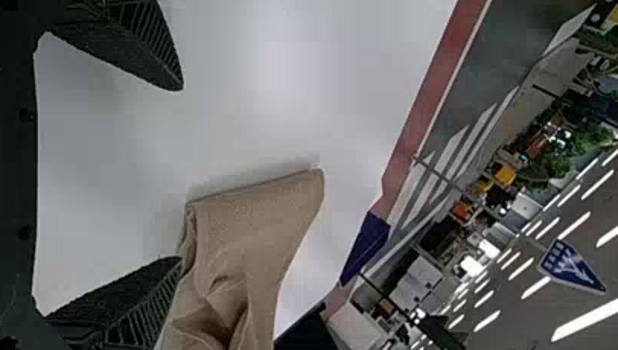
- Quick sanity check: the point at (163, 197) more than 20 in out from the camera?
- No.
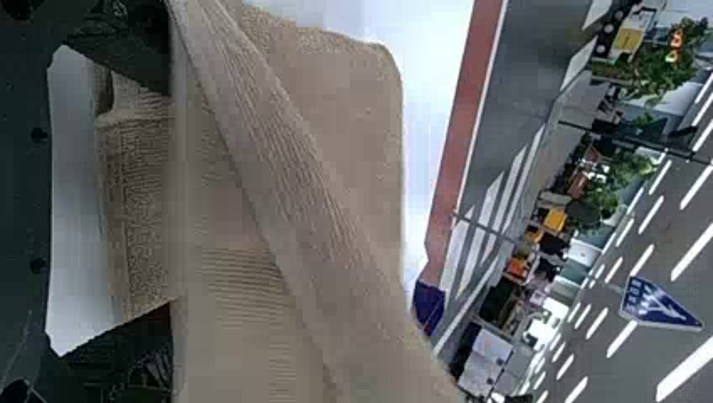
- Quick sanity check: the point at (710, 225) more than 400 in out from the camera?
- No.
